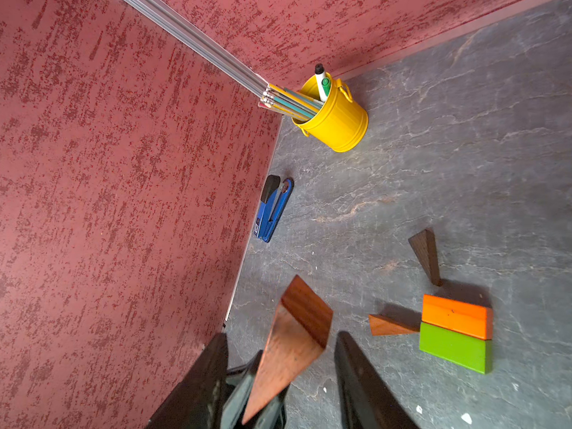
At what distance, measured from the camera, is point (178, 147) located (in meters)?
0.611

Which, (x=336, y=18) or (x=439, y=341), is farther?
(x=336, y=18)

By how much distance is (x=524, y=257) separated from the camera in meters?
0.269

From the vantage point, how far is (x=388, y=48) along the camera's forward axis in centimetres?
47.9

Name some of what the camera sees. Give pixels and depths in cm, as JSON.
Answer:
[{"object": "side wedge", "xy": [390, 325], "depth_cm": 32.2}, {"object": "corner wedge", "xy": [426, 257], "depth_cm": 31.0}]

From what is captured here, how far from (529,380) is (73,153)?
0.768 m

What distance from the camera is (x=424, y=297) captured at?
302 millimetres

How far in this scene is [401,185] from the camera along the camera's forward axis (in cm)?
39.0

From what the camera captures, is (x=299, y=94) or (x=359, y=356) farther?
(x=299, y=94)

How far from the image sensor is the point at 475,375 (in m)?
0.275

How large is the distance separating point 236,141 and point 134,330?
538 millimetres

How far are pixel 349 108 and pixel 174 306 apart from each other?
622mm

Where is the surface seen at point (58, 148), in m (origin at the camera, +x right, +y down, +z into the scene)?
(-0.461, -0.125, 0.472)

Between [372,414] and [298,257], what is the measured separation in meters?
0.455

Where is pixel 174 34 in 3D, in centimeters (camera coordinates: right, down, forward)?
(-26.8, -40.1, 56.3)

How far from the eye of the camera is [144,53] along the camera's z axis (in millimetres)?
542

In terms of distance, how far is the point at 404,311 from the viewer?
1.124 feet

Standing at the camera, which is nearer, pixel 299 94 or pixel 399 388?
pixel 399 388
